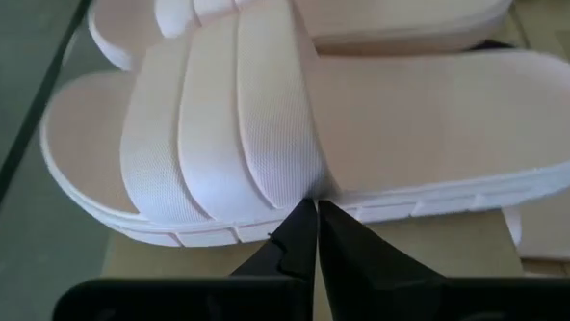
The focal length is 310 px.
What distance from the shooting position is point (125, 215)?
0.429 feet

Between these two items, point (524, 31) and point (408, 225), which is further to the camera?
point (524, 31)

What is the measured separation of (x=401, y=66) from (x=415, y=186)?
0.071m

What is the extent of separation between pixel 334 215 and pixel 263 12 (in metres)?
0.106

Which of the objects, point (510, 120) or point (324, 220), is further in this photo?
point (510, 120)

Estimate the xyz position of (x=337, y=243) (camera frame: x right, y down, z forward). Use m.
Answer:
(0.013, 0.020, 0.075)

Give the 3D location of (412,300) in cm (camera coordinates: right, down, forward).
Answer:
(1.7, 1.8, 4.1)

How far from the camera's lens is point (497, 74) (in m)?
0.157

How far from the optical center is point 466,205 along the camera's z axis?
0.454 feet

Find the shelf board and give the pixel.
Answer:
[411,247]

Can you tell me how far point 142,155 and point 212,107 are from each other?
3.4 centimetres

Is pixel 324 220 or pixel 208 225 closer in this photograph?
pixel 324 220

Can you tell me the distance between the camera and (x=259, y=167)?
0.111 metres

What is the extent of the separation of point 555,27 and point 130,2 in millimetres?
484

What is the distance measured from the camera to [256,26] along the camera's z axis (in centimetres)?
14.2

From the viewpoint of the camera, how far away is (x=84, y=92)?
16.8 cm

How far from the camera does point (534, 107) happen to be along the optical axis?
0.144 m

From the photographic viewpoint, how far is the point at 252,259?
0.065 metres
